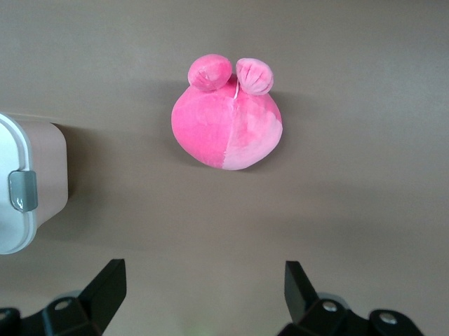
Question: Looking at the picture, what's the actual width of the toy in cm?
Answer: 17.4 centimetres

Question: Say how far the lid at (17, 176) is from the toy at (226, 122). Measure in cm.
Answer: 33.1 centimetres

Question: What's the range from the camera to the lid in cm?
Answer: 41.2 centimetres

